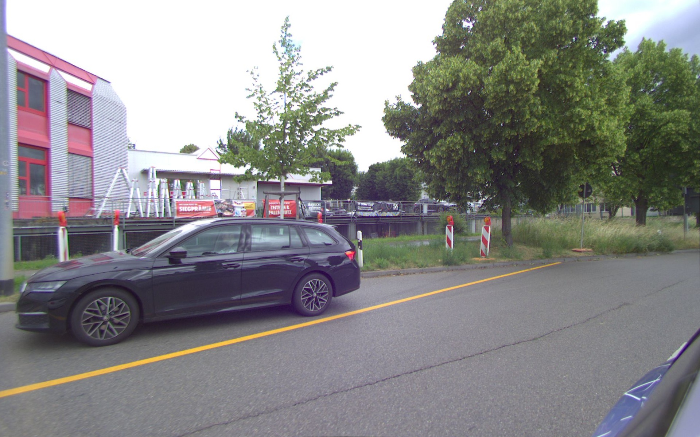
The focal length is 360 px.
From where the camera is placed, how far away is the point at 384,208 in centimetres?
2455

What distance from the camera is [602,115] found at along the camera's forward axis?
1099 cm

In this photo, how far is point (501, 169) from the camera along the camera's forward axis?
1466 centimetres

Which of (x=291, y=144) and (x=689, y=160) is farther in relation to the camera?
(x=689, y=160)

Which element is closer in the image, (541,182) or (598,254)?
(598,254)

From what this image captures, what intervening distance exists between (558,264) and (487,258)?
2510mm

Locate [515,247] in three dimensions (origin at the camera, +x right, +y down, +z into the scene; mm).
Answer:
(6849, 1264, 14556)

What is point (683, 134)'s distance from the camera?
62.1ft

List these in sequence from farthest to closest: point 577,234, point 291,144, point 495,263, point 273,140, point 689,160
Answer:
point 689,160
point 577,234
point 495,263
point 273,140
point 291,144

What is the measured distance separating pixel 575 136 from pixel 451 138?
12.3 feet

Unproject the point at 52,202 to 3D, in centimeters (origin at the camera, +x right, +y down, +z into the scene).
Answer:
(-1242, -49, 1535)

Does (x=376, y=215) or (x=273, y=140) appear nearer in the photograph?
(x=273, y=140)

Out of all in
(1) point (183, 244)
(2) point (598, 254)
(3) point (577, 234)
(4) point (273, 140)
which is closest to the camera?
(1) point (183, 244)

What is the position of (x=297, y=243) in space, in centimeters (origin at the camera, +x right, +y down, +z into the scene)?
(-78, 46, 589)

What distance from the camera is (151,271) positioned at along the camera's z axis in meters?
4.38

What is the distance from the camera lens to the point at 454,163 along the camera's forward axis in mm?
13224

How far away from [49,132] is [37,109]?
1159mm

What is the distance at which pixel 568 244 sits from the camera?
16422 mm

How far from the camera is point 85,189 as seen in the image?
17038 millimetres

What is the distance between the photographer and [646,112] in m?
20.4

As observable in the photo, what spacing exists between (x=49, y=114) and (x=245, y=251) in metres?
15.9

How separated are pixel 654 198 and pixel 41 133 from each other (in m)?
31.3

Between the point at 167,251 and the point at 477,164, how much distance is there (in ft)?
43.6
